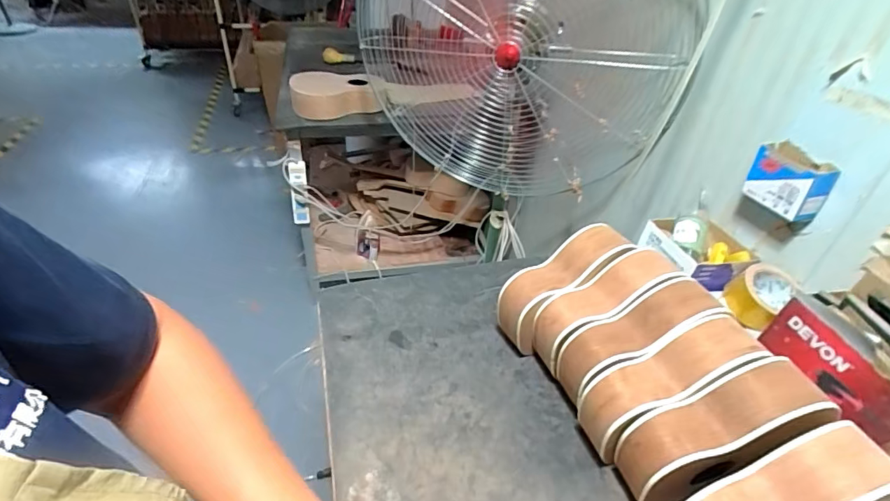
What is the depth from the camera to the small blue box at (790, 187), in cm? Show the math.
Edge pixels: (752, 162), (825, 202)
True size across the view: about 13.9 cm
Apparent size = sqrt((825 - 752)^2 + (202 - 162)^2) = 83 px
Focal length: about 460 px
Depth = focal length * true size / apparent size = 460 * 13.9 / 83 = 77.0 cm
